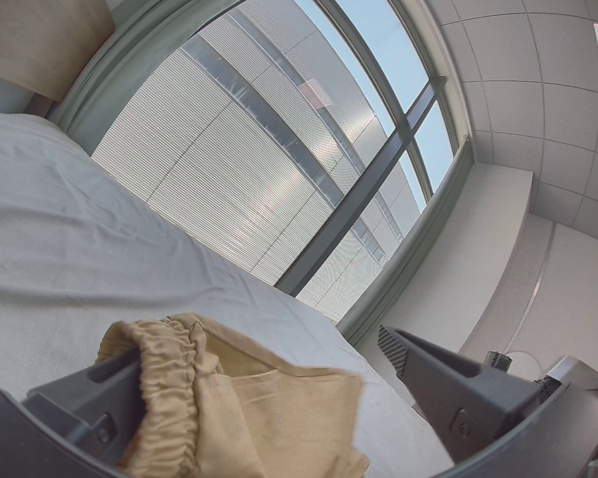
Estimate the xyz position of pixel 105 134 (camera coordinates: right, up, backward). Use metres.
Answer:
(-0.846, 0.456, -0.604)

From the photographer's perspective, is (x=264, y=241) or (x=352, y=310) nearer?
(x=264, y=241)

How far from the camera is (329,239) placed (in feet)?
4.609

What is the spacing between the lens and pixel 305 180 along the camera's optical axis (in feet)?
4.181

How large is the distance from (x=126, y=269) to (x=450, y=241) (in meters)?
2.500

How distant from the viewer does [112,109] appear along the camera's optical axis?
525mm

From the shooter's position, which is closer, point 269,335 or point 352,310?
point 269,335

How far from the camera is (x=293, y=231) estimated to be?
135.8 cm

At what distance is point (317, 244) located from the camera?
1430 mm

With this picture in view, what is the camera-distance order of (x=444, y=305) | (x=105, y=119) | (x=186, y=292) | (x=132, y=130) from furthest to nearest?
(x=444, y=305), (x=132, y=130), (x=105, y=119), (x=186, y=292)

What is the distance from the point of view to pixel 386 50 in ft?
4.086

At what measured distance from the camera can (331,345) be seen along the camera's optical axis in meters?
0.952

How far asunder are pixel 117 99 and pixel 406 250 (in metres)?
2.201

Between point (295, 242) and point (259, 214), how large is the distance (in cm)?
34.4

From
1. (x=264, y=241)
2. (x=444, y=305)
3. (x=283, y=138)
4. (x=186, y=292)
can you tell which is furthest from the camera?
(x=444, y=305)

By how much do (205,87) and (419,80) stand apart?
2.007 m

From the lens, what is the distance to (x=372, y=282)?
71.21 inches

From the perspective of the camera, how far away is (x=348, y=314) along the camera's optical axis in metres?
1.756

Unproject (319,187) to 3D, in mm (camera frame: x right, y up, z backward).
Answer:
(136, 339, -1346)

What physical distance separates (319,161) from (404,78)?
4.112ft

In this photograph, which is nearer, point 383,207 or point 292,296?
point 292,296

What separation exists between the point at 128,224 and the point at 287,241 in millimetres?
984

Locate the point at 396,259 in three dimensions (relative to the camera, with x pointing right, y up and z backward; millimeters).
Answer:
(875, -188, -1772)
